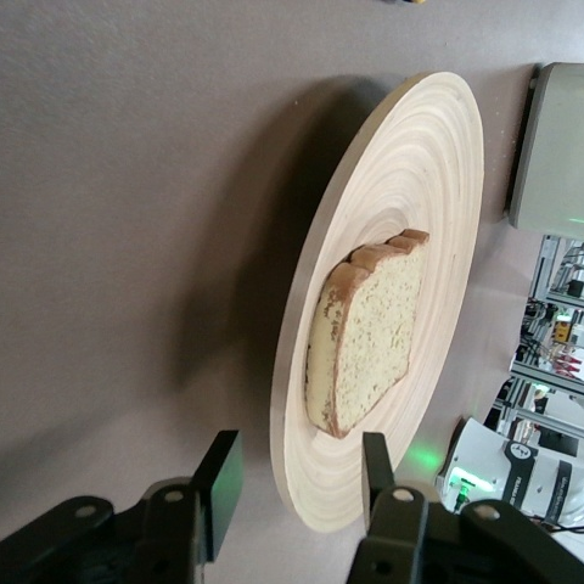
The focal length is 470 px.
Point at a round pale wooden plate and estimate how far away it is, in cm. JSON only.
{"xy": [408, 170], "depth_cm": 30.8}
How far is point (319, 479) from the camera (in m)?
0.283
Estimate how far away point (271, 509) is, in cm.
31.7
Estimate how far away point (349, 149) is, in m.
0.200
